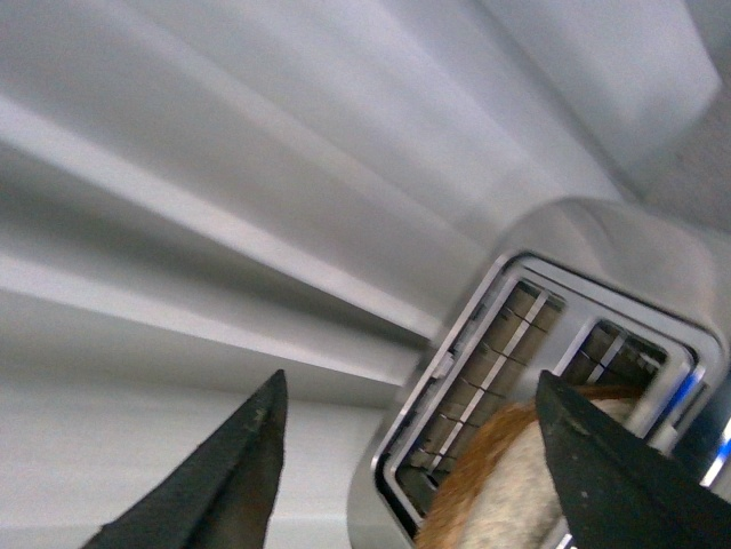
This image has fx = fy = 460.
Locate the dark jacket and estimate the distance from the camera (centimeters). not in the image
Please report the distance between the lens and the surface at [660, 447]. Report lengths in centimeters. 17.5
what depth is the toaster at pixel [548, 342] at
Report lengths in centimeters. 22.7
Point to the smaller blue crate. smaller blue crate not found
